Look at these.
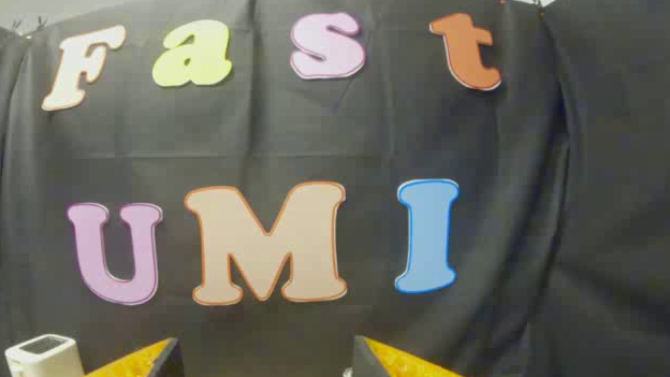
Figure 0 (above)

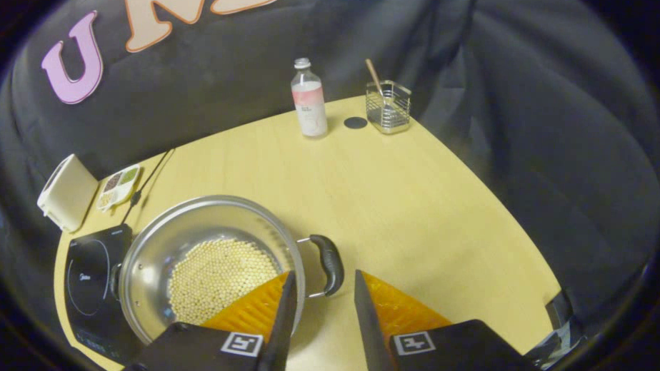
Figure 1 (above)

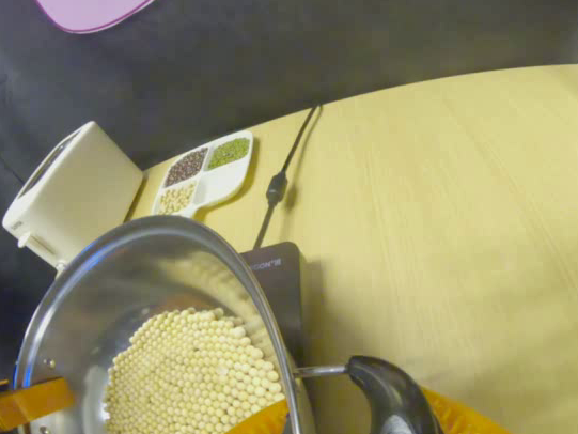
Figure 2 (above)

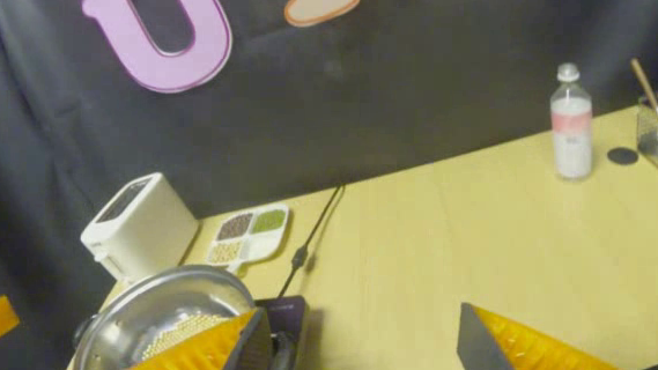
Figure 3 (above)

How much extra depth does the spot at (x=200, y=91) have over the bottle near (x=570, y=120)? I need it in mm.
~177 millimetres.
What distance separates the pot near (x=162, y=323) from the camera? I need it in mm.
~407 millimetres.
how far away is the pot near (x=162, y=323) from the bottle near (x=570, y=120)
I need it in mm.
~626 millimetres.
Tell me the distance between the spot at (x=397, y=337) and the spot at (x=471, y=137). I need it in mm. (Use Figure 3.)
~431 millimetres.
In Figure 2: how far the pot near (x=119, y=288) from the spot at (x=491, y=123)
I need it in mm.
~445 millimetres.
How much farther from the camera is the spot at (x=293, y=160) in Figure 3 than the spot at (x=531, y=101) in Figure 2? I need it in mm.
336 millimetres.
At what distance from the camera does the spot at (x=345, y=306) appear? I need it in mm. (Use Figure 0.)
~793 millimetres.
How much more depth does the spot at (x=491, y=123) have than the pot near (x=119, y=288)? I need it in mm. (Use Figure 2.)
~115 millimetres.
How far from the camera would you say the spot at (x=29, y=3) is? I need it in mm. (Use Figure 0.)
~927 millimetres.
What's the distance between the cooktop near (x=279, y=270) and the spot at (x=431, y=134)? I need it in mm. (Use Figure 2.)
~275 millimetres.
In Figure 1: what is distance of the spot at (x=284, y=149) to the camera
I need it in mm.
~491 millimetres.
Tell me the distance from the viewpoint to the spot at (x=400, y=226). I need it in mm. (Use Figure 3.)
~563 millimetres.
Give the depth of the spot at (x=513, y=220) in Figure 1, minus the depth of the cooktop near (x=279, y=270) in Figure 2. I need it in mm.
43 millimetres.
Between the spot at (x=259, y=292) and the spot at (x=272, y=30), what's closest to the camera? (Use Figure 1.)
The spot at (x=259, y=292).
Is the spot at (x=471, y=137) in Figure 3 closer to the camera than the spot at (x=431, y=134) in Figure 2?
No.
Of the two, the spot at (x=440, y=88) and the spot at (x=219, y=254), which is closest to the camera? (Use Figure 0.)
The spot at (x=219, y=254).
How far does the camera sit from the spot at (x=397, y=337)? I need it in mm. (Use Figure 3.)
~392 millimetres.
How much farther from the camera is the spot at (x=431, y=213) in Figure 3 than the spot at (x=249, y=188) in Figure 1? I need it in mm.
145 millimetres.
